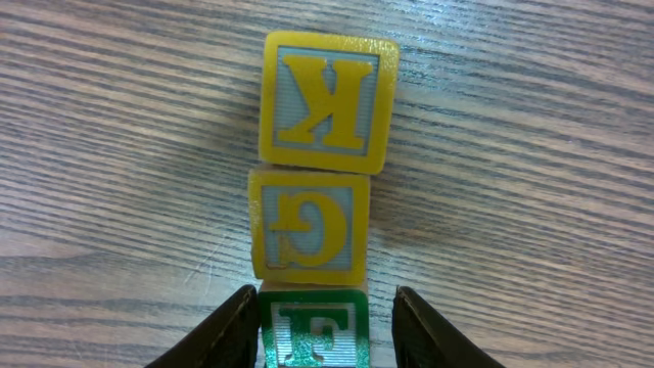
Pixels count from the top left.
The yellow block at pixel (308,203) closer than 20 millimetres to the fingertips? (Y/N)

N

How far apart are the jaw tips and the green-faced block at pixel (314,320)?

Around 0.008 metres

